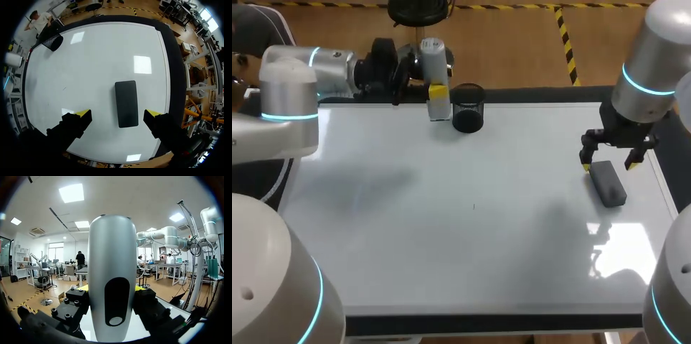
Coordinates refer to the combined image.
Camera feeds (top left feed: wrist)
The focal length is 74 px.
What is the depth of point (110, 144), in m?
0.183
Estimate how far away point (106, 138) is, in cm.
18.5
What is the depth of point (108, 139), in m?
0.185
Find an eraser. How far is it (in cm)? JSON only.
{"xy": [126, 103], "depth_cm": 15.3}
